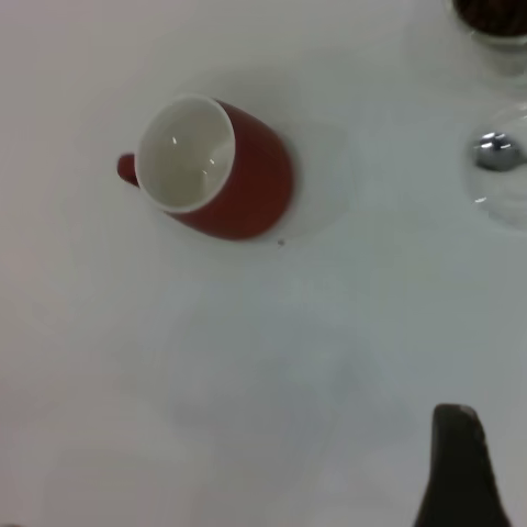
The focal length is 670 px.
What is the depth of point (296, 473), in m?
0.481
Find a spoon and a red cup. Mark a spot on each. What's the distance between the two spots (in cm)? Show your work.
Spoon: pixel (497, 153), depth ~ 46.4 cm
Red cup: pixel (210, 165), depth ~ 53.0 cm
Gap in the image plane ~ 21.2 cm
Depth gap = 53.0 - 46.4 = 6.6 cm
Total distance = sqrt(gap in the image plane**2 + depth gap**2) = sqrt(21.2**2 + 6.6**2) = 22.2 cm
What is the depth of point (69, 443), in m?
0.559
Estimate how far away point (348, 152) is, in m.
0.509
